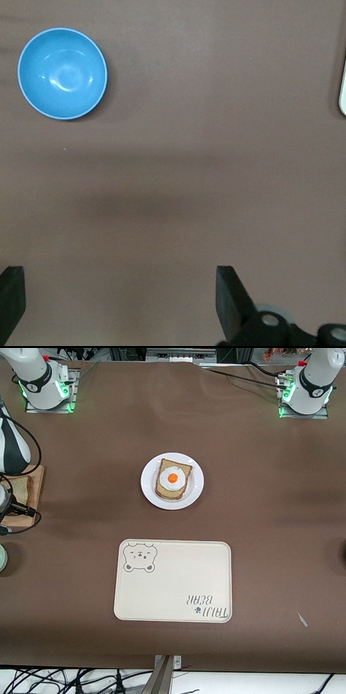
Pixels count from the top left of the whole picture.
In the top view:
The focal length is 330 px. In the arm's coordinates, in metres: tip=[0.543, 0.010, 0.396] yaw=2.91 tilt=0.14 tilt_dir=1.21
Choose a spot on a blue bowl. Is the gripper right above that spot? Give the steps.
Blue bowl: pixel (62, 73)
Going straight down, the gripper lands at: (139, 134)
Error right in the picture ≈ -0.123 m
Error up in the picture ≈ 0.104 m
Picture right, in the arm's axes = (cos(yaw), sin(yaw)) = (cos(2.91), sin(2.91)) = (-0.973, 0.230)
Picture up, in the arm's axes = (-sin(yaw), cos(yaw)) = (-0.230, -0.973)
Move = error right · picture right + error up · picture up = -0.123 · (-0.973, 0.230) + 0.104 · (-0.230, -0.973) = (0.096, -0.129) m
Goal = tip + move = (0.543, 0.010) + (0.096, -0.129) = (0.639, -0.119) m
Distance to move = √(0.096² + (-0.129)²) = 0.161 m
Lined up (within 0.02 m)? 0.161 ≥ 0.02, so no
